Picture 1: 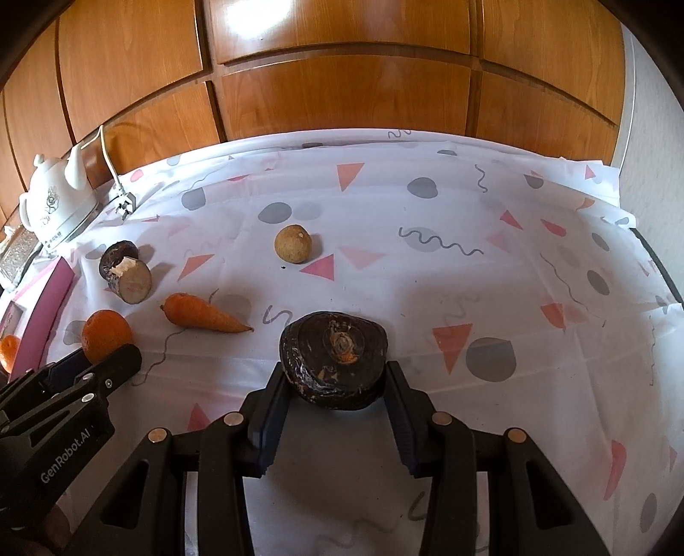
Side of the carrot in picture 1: left.
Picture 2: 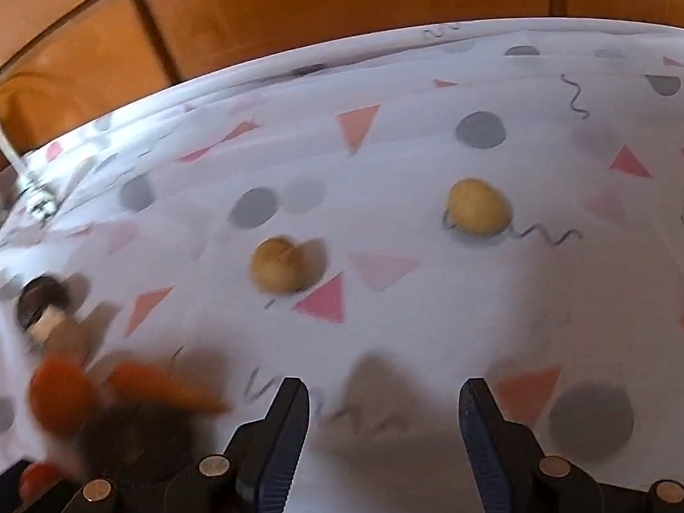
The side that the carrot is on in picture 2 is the left.
